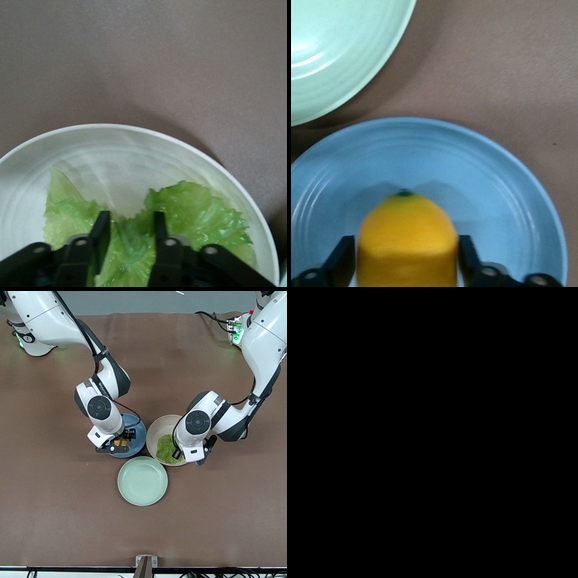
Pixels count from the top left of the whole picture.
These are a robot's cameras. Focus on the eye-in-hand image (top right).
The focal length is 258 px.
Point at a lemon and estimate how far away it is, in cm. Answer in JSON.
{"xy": [406, 247], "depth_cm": 12.8}
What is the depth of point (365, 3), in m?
0.150
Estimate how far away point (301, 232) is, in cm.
17.6
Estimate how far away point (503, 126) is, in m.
0.165
